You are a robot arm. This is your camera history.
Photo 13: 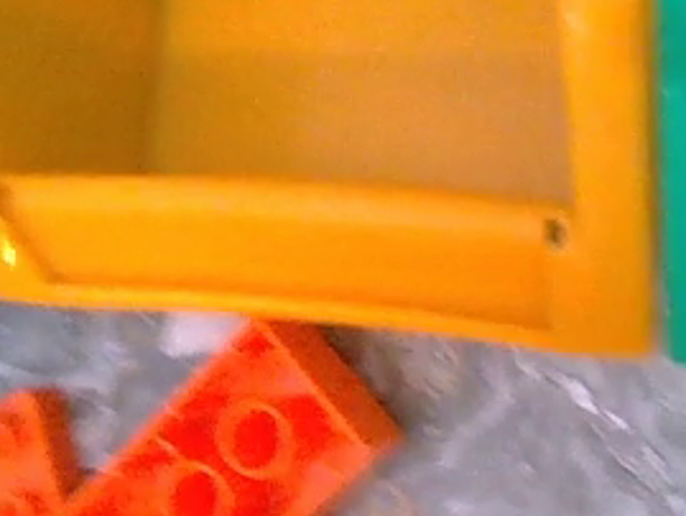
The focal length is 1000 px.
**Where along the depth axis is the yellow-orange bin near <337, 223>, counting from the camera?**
151 mm

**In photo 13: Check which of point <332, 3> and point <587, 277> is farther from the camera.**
Point <332, 3>

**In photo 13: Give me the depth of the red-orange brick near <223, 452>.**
187 mm

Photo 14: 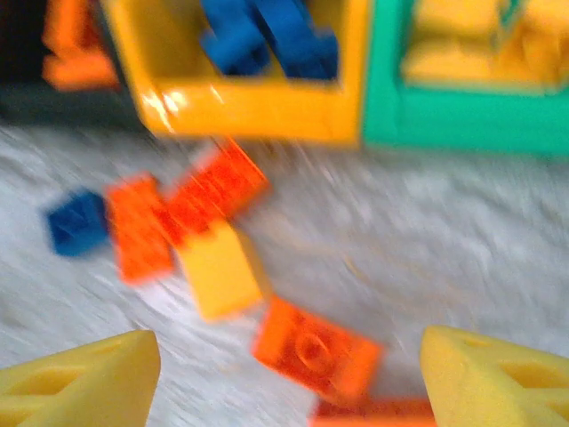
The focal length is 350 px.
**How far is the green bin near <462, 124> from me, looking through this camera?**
158 mm

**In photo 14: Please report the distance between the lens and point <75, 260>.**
226 mm

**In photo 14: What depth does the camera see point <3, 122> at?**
223 mm

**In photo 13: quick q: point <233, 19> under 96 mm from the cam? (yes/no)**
No

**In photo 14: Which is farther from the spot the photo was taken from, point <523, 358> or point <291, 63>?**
Point <291, 63>

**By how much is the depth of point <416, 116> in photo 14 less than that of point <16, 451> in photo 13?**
54 mm

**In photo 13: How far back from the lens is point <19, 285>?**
184 mm

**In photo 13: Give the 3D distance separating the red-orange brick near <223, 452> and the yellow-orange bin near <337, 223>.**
57 mm

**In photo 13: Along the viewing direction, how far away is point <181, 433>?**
189 mm

